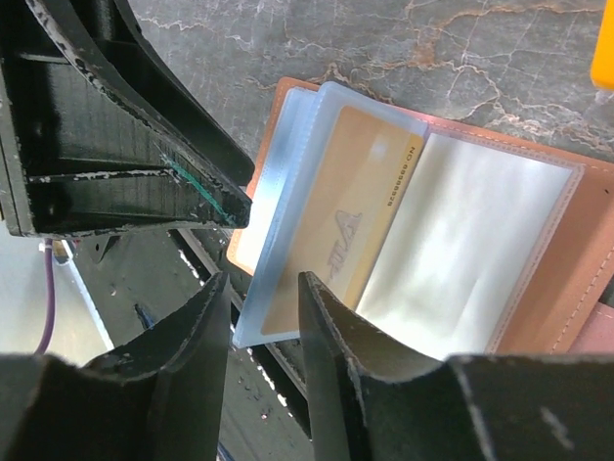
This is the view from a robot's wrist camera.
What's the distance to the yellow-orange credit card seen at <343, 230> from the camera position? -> 6.5 inches
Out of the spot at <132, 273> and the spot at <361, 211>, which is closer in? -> the spot at <361, 211>
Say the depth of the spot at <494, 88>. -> 6.4 inches
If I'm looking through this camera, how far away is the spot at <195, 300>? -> 4.3 inches
